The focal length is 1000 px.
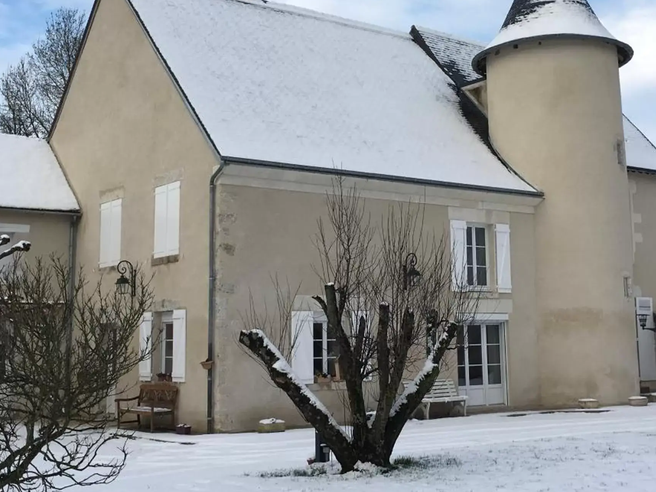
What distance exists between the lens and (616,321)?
19.9 m

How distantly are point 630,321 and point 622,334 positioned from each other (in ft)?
1.26

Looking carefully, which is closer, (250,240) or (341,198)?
(341,198)

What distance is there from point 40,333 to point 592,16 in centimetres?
1661

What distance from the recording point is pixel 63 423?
672 centimetres

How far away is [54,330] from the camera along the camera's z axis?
6.93m

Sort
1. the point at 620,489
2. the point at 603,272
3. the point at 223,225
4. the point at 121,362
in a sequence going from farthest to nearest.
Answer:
the point at 603,272
the point at 223,225
the point at 620,489
the point at 121,362

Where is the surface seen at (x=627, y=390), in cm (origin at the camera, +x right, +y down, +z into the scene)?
(601, 288, 2007)

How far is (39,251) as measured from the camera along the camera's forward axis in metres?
20.0

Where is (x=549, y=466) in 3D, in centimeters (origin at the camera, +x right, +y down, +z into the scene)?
(238, 236, 1082)

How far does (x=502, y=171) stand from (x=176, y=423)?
27.1 feet

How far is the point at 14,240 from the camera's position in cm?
1973

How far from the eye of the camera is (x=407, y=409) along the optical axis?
1109 centimetres

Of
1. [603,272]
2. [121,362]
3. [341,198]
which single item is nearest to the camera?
[121,362]

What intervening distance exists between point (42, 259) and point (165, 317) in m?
3.79

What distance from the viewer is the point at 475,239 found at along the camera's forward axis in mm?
19244

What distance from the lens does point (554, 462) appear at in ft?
36.6

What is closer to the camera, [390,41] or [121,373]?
[121,373]

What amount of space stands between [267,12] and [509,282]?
24.7 ft

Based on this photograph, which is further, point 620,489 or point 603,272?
point 603,272

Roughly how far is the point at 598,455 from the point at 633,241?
467 inches

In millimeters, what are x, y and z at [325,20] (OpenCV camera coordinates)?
(-53, -4998, 21942)

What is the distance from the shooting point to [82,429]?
28.9ft
